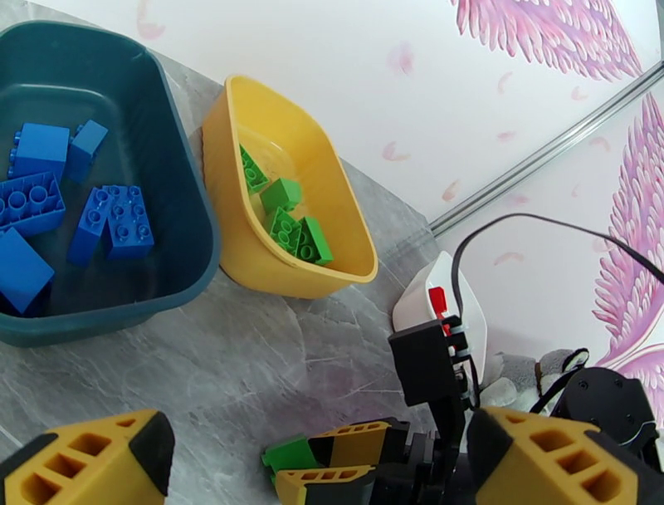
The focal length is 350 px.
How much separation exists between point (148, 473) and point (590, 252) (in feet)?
2.76

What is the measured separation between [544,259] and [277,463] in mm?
730

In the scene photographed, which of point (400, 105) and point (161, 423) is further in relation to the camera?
point (400, 105)

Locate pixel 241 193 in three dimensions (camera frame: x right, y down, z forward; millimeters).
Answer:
(-56, -47, 236)

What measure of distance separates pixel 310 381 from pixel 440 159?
0.56m

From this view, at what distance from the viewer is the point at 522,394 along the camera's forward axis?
0.49 m

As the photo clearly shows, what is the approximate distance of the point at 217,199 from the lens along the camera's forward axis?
27.3 centimetres

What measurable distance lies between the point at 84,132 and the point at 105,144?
1.95 inches

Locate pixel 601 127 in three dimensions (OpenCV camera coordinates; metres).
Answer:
(0.707, -0.335, 0.598)

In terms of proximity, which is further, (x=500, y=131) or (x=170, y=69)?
(x=500, y=131)

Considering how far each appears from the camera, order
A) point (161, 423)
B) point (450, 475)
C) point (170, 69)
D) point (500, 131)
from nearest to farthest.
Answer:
1. point (161, 423)
2. point (450, 475)
3. point (170, 69)
4. point (500, 131)

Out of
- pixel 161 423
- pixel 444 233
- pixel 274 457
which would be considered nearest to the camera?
pixel 161 423

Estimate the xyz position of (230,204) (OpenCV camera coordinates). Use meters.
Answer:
(-0.068, -0.041, 0.251)

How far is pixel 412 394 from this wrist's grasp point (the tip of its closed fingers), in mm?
100

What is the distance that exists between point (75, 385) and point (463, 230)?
33.61 inches

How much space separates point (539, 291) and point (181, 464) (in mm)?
766

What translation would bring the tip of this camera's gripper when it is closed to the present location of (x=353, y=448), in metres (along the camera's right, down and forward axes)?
(0.020, 0.090, 0.139)

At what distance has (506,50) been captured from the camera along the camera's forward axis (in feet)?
1.48

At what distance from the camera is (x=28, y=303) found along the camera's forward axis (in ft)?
0.39

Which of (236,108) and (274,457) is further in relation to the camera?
(236,108)

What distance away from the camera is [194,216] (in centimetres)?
20.3

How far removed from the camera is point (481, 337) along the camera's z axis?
1.716 feet

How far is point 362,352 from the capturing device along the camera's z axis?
36.2cm

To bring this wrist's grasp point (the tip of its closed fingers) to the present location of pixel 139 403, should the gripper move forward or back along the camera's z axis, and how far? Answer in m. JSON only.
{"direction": "forward", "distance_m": 0.079}

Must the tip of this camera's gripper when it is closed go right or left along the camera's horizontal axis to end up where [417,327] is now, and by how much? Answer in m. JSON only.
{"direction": "right", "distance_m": 0.050}

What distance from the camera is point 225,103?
0.29 metres

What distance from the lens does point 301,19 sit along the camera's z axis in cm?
37.3
